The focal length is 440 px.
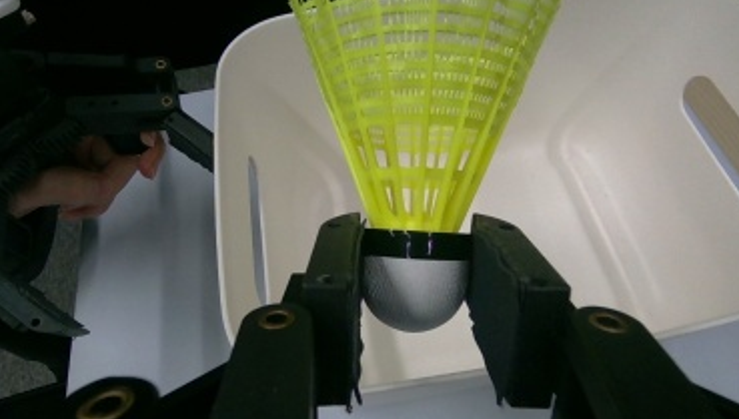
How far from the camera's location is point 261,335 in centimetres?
6.4

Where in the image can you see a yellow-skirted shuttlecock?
(419, 127)

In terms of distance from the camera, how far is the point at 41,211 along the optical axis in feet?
0.948

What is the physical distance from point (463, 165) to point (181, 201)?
0.987ft

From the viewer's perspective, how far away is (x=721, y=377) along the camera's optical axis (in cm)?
26.6

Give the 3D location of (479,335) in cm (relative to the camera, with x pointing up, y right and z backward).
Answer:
(-2.6, 2.3, -8.9)

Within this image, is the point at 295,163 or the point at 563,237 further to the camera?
the point at 563,237

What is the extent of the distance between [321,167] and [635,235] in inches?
8.89

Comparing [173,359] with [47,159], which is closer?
[47,159]

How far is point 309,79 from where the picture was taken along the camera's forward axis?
252 mm

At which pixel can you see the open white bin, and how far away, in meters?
[637, 225], 0.298 meters

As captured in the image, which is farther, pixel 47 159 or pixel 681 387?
pixel 47 159

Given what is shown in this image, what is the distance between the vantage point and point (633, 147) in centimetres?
29.4

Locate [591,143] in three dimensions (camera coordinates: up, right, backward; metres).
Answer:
(0.050, 0.168, -0.327)

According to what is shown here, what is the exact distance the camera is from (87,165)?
0.259 m

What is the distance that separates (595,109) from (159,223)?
1.099 feet

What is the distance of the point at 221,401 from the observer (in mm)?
52

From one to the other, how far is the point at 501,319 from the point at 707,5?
246mm

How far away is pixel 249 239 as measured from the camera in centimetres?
19.3
